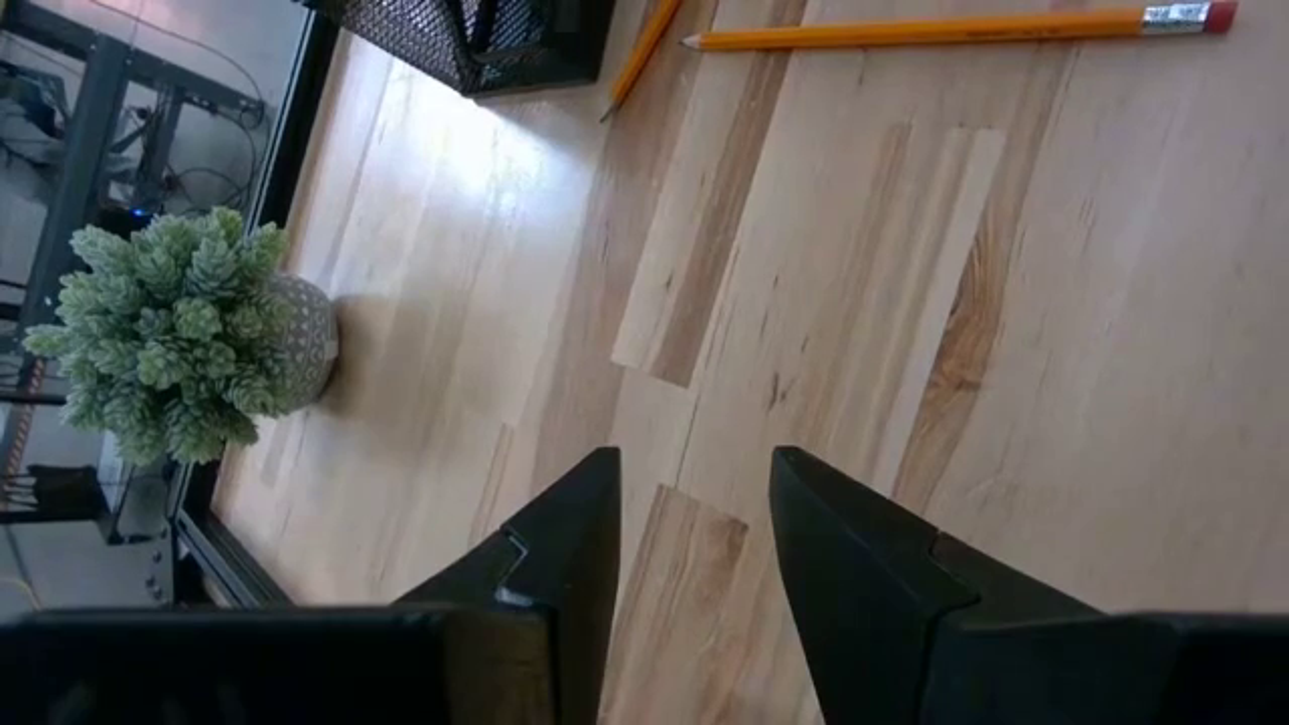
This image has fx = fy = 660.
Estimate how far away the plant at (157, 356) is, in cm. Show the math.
True size ≈ 12.5 cm
Edge pixels: (153, 222), (161, 451)
Apparent size = √((161 - 153)² + (451 - 222)²) = 229 px
Distance = focal length · true size / apparent size = 660 · 12.5 / 229 = 36.0 cm
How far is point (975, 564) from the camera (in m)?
0.066
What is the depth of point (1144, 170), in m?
0.179
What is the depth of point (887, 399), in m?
0.213
